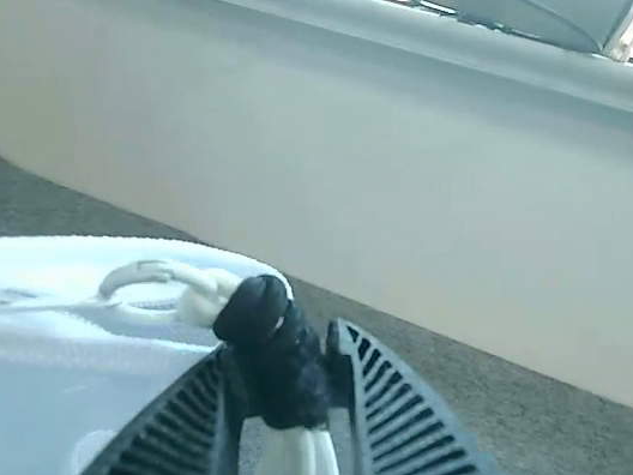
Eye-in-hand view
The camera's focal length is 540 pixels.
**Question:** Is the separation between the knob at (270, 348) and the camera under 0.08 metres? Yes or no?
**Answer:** no

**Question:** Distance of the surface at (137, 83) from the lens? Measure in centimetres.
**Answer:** 52.4 centimetres

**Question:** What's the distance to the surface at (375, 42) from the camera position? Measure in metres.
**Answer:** 0.452 metres

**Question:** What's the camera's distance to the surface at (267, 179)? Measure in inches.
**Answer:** 20.7 inches

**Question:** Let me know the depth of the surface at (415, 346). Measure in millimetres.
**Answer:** 469 millimetres

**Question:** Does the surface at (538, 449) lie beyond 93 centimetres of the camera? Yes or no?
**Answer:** no

